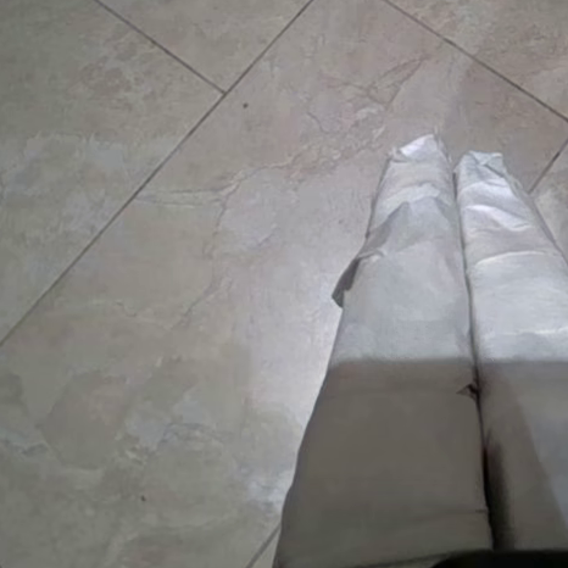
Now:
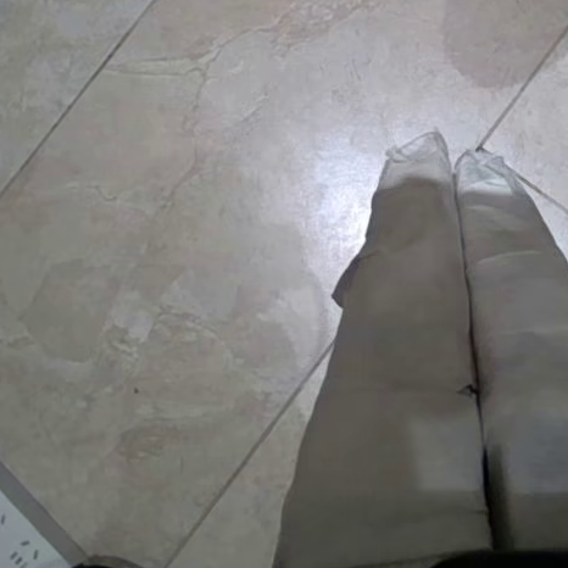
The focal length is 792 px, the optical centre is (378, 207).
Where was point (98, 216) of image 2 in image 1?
[119, 330]
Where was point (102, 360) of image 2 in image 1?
[113, 468]
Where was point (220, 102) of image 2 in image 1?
[236, 229]
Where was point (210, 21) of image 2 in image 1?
[231, 159]
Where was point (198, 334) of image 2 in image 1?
[205, 444]
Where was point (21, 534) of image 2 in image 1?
out of view
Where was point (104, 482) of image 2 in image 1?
out of view
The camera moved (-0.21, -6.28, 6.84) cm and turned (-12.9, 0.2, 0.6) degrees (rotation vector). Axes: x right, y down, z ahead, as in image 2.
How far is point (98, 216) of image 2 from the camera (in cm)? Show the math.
In image 1: (119, 330)
Lens distortion: small
With the camera's turn undone = (119, 330) rotated by (12.9, -0.2, -0.6) degrees = (119, 153)
Disparity in y = 153 - 216 = -63 px
Pixels from centre = 153 - 207 = -54 px
Depth = (focal length * move down - pixels from centre * move ahead) / disparity = (792 * (-6.28) - (-54) * 6.84) / (-63) = (-4973.76 - (-369.36)) / (-63) = -4604.4 / (-63) = 73.1 cm
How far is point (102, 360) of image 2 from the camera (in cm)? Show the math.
In image 1: (113, 468)
Lens distortion: small
With the camera's turn undone = (113, 468) rotated by (12.9, -0.2, -0.6) degrees = (124, 284)
Disparity in y = 284 - 360 = -76 px
Pixels from centre = 284 - 207 = 77 px
Depth = (focal length * move down - pixels from centre * move ahead) / disparity = (792 * (-6.28) - 77 * 6.84) / (-76) = (-4973.76 - 526.68) / (-76) = -5500.44 / (-76) = 72.4 cm
